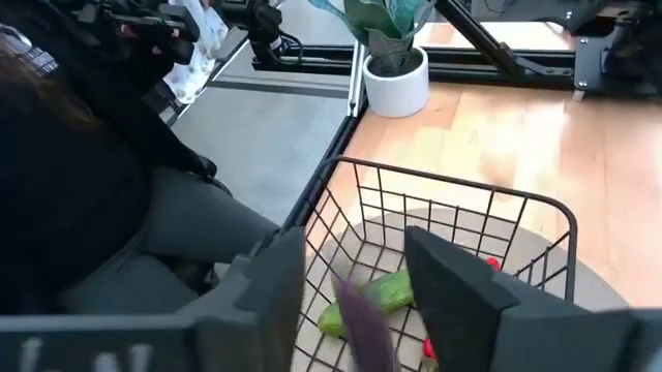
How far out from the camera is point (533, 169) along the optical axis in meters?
0.432

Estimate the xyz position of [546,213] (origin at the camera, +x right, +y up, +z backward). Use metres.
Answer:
(0.257, -0.035, -0.390)

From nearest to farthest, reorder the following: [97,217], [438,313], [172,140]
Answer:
[438,313], [97,217], [172,140]

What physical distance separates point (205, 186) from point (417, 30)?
0.620m

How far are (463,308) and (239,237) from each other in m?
0.816

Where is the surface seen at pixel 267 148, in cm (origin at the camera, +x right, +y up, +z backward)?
(-36.8, 20.9, -194.8)

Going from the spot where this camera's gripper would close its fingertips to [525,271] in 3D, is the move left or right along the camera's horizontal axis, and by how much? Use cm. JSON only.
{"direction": "right", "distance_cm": 19.7}

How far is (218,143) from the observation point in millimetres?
2089

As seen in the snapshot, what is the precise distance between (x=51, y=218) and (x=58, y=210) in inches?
0.65

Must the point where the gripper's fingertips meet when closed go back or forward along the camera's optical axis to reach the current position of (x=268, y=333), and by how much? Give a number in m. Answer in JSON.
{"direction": "back", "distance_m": 0.048}

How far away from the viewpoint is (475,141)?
0.485 m

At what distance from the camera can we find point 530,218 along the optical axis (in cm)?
39.1

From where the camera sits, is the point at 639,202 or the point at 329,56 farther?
the point at 329,56

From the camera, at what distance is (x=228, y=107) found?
2357mm

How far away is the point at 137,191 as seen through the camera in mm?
699

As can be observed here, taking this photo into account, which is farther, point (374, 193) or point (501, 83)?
point (501, 83)

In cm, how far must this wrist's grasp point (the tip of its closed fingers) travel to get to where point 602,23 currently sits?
29.2

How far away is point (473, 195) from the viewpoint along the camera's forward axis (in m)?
0.427

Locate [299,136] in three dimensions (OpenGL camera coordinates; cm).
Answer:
(-17.9, 27.4, -193.9)

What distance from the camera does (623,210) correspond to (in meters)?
0.373

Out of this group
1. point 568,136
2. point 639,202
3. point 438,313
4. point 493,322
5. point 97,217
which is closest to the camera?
point 493,322

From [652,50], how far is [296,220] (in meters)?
0.486

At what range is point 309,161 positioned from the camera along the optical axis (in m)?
1.771

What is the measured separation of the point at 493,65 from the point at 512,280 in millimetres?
559

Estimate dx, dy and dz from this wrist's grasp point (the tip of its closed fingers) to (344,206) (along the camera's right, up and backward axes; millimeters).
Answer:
(10, -13, -357)

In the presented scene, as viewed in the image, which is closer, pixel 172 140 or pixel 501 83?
pixel 501 83

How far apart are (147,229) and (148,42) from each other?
1.253 ft
